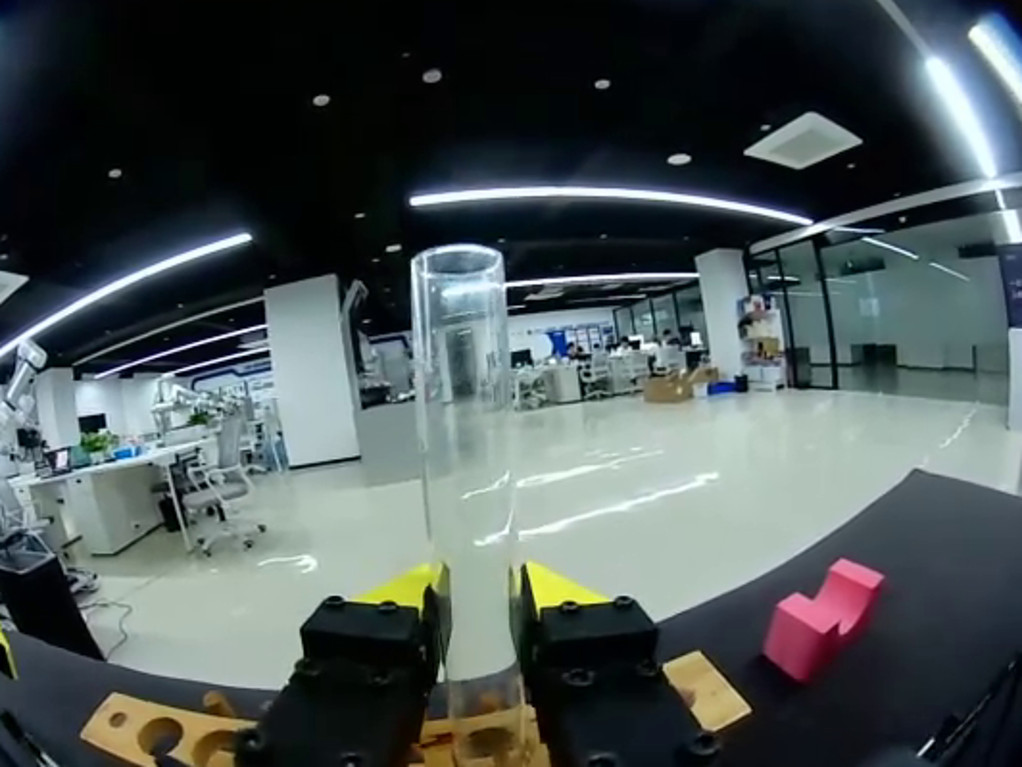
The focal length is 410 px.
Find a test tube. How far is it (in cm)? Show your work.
Location: (460, 298)
Opposite edges: (426, 514), (511, 510)
Size in the image = √((511 - 426)² + (514 - 510)²) = 85 px
Actual size ≈ 2.0 cm
Depth = focal length · actual size / size in the image = 410 · 2.0 / 85 = 9.6 cm
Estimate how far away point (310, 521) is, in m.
2.844
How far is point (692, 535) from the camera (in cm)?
190.3
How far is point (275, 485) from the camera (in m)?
3.992
